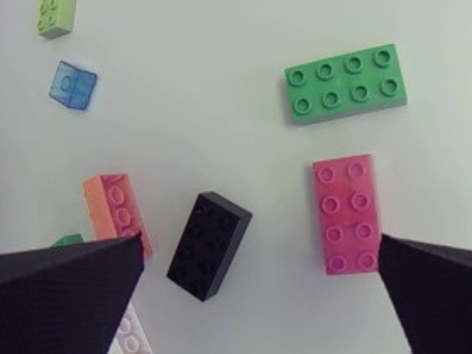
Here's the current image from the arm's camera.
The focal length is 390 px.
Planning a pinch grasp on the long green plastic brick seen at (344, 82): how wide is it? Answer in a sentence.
The span of the long green plastic brick seen at (344, 82) from edge to edge is 0.032 m.
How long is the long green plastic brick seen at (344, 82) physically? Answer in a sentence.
From one end to the other, the long green plastic brick seen at (344, 82) is roughly 0.063 m.
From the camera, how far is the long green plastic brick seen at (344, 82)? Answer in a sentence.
The estimated depth of the long green plastic brick seen at (344, 82) from the camera is 0.200 m.
